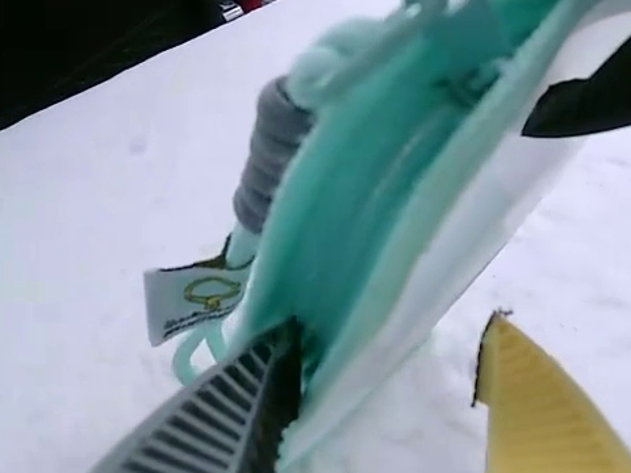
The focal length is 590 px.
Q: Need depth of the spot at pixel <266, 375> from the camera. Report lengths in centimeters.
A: Close to 11.2 centimeters.
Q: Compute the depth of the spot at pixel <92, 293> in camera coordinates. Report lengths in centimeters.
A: The camera is 33.5 centimeters from the spot at pixel <92, 293>.
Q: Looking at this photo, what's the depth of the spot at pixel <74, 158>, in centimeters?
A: That's 41.9 centimeters.
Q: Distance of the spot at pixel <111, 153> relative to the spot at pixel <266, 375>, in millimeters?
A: approx 342 millimeters
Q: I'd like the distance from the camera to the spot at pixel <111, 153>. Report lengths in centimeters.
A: 41.6 centimeters.
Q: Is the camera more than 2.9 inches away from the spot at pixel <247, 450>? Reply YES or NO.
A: YES
